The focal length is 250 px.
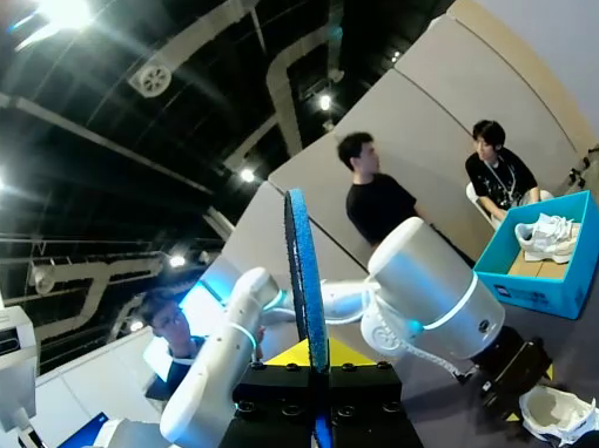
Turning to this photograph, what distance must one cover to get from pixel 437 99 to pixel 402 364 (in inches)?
77.08

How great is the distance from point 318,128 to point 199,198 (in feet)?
10.375

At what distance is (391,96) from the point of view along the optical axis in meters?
1.759

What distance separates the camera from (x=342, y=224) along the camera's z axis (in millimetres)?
1669

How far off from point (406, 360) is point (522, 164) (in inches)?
55.43

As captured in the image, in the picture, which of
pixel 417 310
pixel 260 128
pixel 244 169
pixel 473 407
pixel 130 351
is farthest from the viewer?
pixel 244 169

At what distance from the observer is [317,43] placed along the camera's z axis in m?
3.765

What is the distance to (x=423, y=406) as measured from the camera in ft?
1.656

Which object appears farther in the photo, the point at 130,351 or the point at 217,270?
the point at 130,351

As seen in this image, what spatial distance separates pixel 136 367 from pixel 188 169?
3732 millimetres

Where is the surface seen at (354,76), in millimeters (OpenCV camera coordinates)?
(1077, -3187, 4534)

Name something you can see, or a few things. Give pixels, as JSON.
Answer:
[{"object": "insole", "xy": [303, 265]}]

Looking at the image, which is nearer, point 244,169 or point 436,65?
point 436,65

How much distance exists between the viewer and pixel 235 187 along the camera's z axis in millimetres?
5899

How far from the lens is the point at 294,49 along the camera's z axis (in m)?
3.664

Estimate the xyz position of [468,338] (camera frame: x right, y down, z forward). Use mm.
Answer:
(196, 130, 217)

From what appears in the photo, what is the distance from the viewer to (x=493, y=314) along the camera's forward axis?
0.693 ft

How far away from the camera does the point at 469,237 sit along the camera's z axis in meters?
1.703
